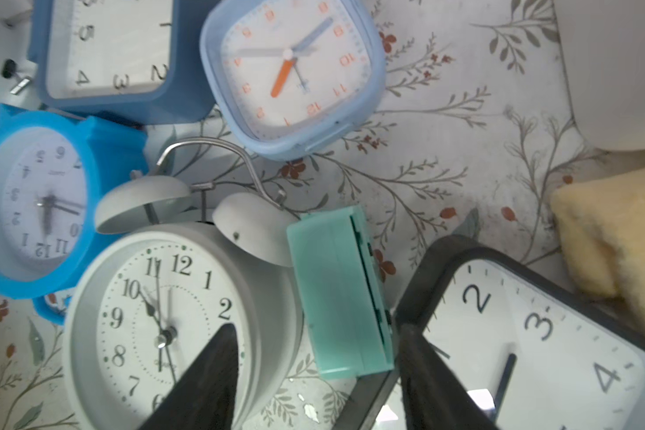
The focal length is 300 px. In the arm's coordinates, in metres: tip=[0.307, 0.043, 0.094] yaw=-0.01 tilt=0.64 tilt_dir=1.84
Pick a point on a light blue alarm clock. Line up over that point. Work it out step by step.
Light blue alarm clock: pixel (49, 162)
Going straight down, the gripper lands at: (331, 322)
Error right in the picture ≈ -0.188 m
Error up in the picture ≈ 0.071 m
Picture right, in the arm's axes = (cos(yaw), sin(yaw)) = (cos(-0.01), sin(-0.01)) = (1.000, -0.010)
Picture up, in the arm's axes = (-sin(yaw), cos(yaw)) = (0.010, 1.000)
Move = error right × picture right + error up × picture up = -0.188 × (1.000, -0.010) + 0.071 × (0.010, 1.000) = (-0.187, 0.073) m
New position = tip + move = (0.307, 0.043) + (-0.187, 0.073) = (0.120, 0.116) m
Distance to move = √((-0.187)² + 0.073²) = 0.201 m
Already lined up (within 0.02 m)? 0.201 ≥ 0.02, so no
